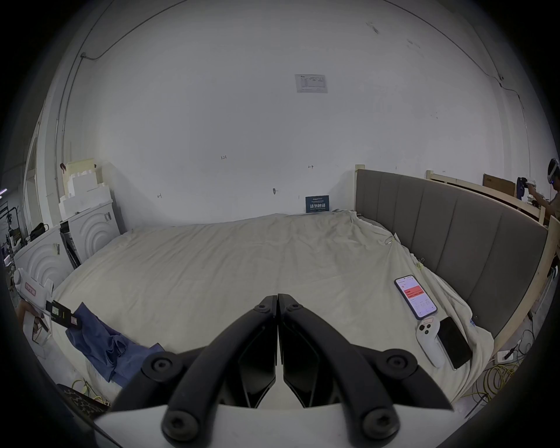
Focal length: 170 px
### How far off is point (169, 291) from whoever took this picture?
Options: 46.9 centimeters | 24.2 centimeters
46.9 centimeters

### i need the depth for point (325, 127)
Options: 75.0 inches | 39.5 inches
39.5 inches

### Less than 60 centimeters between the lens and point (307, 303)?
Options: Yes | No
Yes

